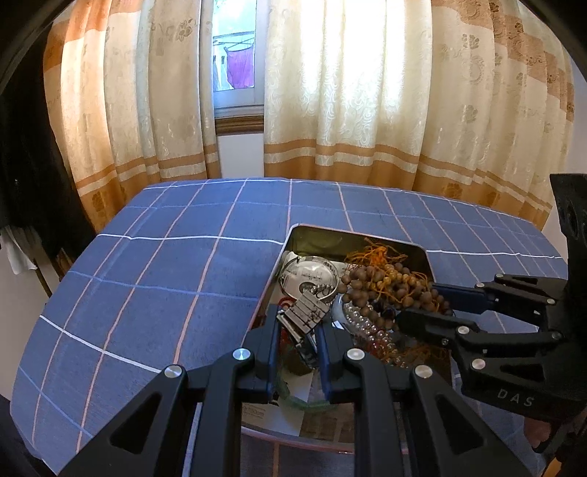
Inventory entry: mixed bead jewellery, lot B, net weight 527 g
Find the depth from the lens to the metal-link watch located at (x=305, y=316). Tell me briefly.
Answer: Estimated at 0.111 meters.
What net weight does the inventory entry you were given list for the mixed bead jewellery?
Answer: 527 g
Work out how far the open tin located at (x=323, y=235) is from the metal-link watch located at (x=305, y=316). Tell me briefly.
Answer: 0.144 meters
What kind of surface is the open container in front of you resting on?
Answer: A blue tablecloth with lines
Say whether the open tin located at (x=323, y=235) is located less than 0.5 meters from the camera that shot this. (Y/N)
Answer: Y
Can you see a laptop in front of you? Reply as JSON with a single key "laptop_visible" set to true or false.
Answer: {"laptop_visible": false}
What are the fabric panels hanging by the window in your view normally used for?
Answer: They are used to cover a window for privacy and to block light.
